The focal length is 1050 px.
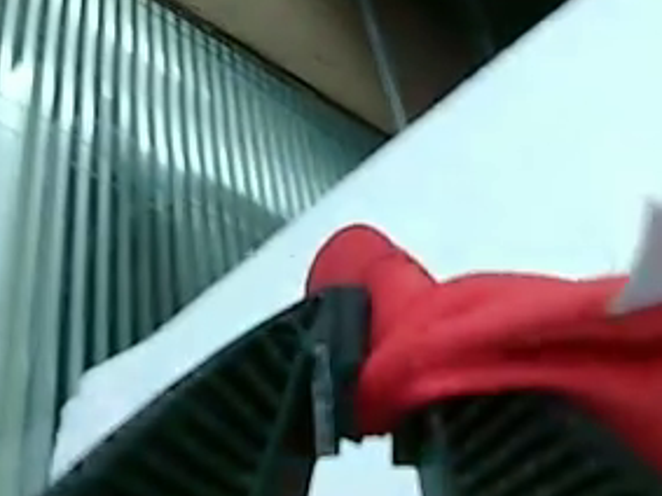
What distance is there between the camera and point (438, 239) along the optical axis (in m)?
0.59

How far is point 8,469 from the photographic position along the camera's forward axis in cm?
93.7

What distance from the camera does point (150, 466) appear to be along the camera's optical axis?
0.339 ft

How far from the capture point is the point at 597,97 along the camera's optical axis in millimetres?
547

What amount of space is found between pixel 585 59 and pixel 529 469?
0.50 m

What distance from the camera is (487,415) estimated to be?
112mm

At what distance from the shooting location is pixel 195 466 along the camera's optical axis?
104 millimetres

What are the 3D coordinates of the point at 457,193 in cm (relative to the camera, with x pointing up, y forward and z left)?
(3.1, 59.4, -7.1)

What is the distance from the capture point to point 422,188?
24.35 inches

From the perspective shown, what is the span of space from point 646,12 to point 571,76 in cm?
5.2

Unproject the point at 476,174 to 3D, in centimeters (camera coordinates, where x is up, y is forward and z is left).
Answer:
(4.1, 59.0, -8.2)

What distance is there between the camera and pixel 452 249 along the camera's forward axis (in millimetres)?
576

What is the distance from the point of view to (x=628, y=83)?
1.757 ft

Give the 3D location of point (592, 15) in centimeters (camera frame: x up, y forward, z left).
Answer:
(13.1, 57.9, -14.7)
